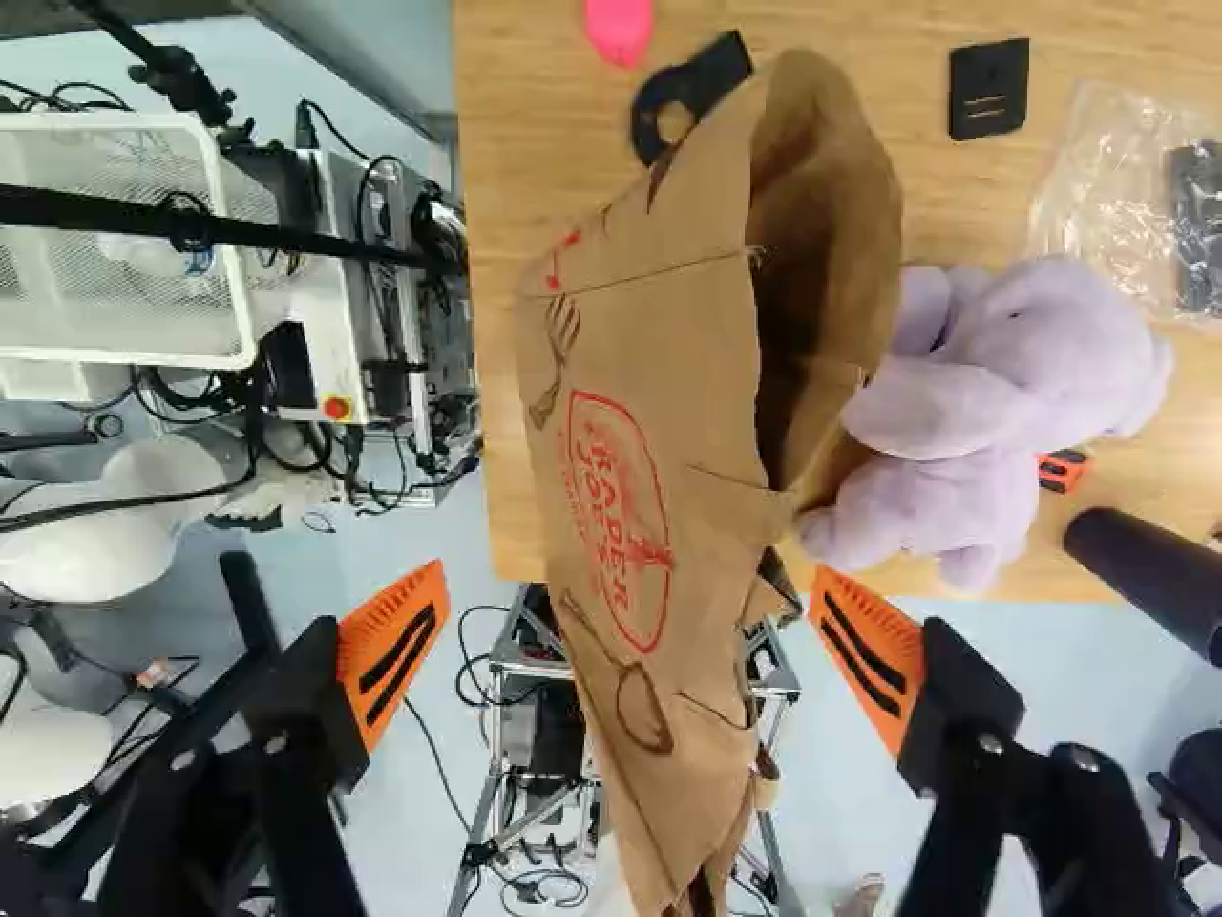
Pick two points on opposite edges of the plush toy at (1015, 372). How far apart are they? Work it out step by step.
Real span: about 23.5 cm
Opposite edges: (937, 555), (1065, 259)
Apparent span = sqrt((1065 - 937)^2 + (555 - 259)^2) = 322 px
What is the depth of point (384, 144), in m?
1.019
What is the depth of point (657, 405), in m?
0.207
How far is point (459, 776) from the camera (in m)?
1.717
